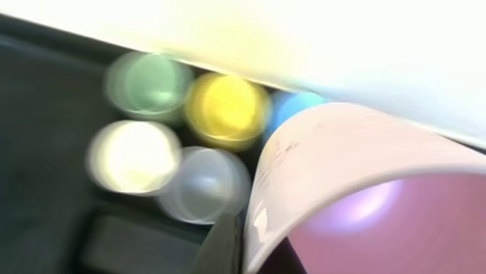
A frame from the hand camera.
Would you mind estimating how wide the stored cups is? I need it in centimetres.
=> 7.4 centimetres.
